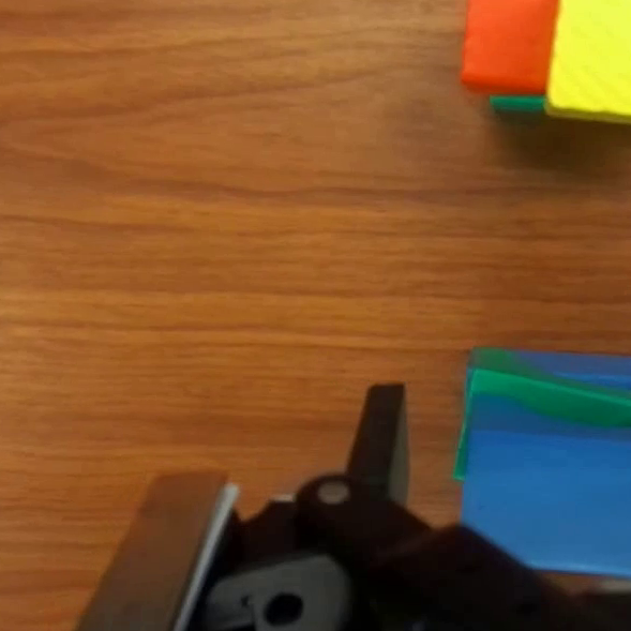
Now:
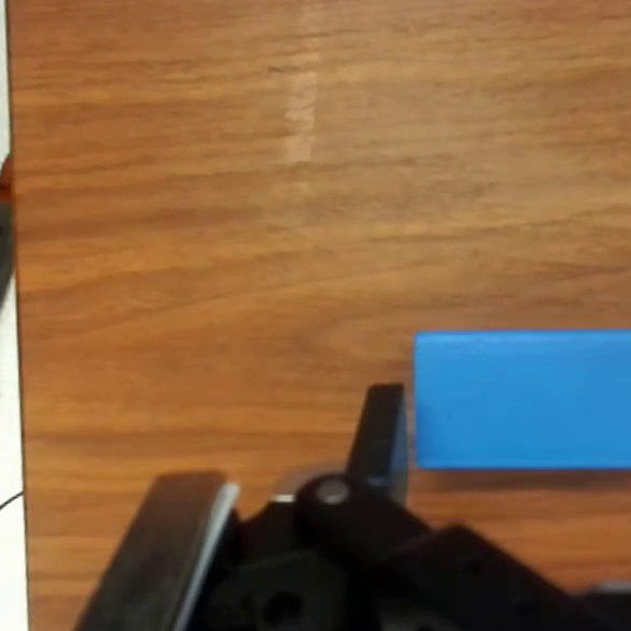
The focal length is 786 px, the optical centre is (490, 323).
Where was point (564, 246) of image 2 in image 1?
[185, 70]
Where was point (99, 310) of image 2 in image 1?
out of view
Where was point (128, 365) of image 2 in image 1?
out of view
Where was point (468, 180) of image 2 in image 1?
[105, 5]
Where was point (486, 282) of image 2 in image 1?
[123, 96]
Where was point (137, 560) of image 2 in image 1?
on the gripper
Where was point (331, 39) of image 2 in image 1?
out of view
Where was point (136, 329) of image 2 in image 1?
out of view
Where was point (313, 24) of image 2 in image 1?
out of view
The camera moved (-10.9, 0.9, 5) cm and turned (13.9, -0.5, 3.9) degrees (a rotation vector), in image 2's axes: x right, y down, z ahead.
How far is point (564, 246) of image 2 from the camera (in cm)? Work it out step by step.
Match in image 1: (185, 70)
Lens distortion: small
With the camera's turn undone = (185, 70) rotated by (-13.9, 0.5, -3.9) degrees = (196, 289)
Shift in x = 196 - 564 = -368 px
Pixels from centre = 196 - 490 = -294 px
Depth = (focal length * move right - pixels from centre * move ahead) / shift = (786 * (-10.9) - (-294) * 5) / (-368) = (-8567.4 - (-1470)) / (-368) = -7097.4 / (-368) = 19.3 cm
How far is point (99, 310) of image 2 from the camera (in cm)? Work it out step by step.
Match in image 1: out of view, so can't triangulate
Depth ≈ 20.1 cm
